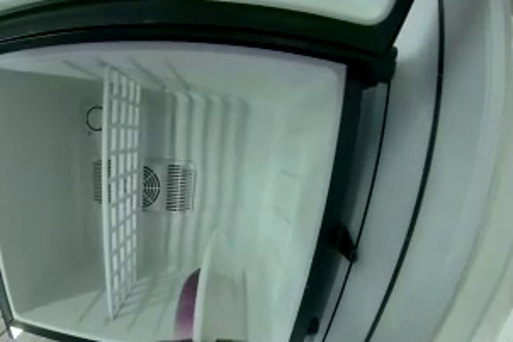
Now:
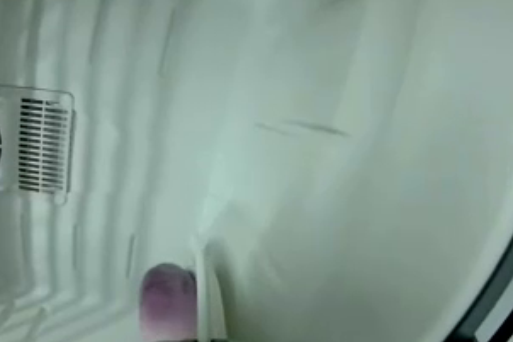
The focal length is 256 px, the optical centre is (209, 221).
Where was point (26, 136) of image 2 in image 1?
[170, 183]
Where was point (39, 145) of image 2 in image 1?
[178, 187]
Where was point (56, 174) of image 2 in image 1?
[186, 201]
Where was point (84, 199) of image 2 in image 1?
[200, 215]
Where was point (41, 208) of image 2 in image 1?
[177, 220]
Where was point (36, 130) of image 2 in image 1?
[176, 180]
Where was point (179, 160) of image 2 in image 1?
[248, 190]
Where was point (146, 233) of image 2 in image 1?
[233, 231]
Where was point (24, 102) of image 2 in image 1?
[170, 167]
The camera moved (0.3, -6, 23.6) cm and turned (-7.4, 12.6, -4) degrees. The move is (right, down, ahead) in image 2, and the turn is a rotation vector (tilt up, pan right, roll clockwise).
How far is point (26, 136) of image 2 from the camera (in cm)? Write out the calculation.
Match in image 1: (170, 183)
Lens distortion: too large to triangulate
Depth ≈ 20.0 cm
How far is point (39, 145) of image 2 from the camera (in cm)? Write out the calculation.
Match in image 1: (178, 187)
Lens distortion: too large to triangulate
Depth ≈ 20.7 cm
